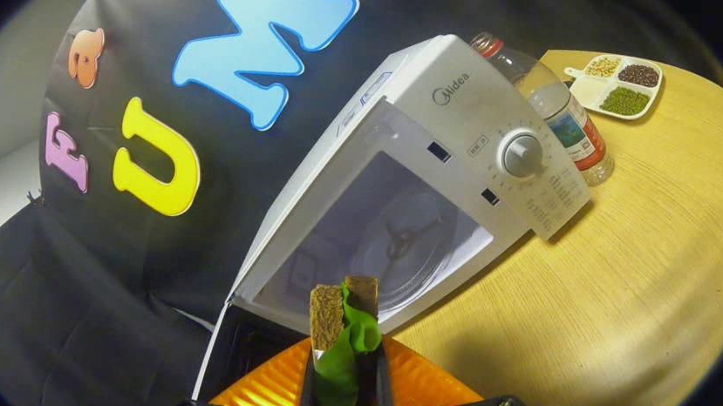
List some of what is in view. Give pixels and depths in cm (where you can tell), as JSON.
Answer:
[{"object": "white microwave", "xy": [477, 120], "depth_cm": 18.3}, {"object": "clear plastic bottle", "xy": [555, 111]}, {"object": "wooden table", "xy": [634, 285]}, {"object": "sandwich", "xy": [338, 338], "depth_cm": 10.6}, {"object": "orange plate", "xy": [421, 386], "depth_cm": 8.2}, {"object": "glass turntable", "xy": [404, 237]}]

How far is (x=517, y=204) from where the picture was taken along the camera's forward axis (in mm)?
226

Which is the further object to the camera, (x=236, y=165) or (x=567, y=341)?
(x=236, y=165)

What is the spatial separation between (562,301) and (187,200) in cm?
77.3

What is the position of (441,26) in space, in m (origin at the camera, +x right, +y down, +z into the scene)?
(0.152, -0.380, 0.419)

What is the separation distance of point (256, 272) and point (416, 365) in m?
0.211

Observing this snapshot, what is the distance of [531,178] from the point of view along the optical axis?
8.24 inches

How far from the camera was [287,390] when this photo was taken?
7.9 cm

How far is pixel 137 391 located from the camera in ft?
1.540

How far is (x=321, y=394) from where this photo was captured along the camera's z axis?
8.7cm

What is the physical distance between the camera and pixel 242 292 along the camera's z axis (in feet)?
0.916

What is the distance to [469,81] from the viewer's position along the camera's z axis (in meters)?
0.167

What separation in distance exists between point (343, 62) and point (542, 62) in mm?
405

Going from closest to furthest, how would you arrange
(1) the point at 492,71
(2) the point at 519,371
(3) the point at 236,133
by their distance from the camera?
(1) the point at 492,71 < (2) the point at 519,371 < (3) the point at 236,133

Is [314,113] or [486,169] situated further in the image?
[314,113]

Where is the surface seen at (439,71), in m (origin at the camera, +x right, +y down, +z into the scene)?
(0.052, -0.100, 0.164)

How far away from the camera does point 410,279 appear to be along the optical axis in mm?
331

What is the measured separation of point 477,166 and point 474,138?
1.08 inches
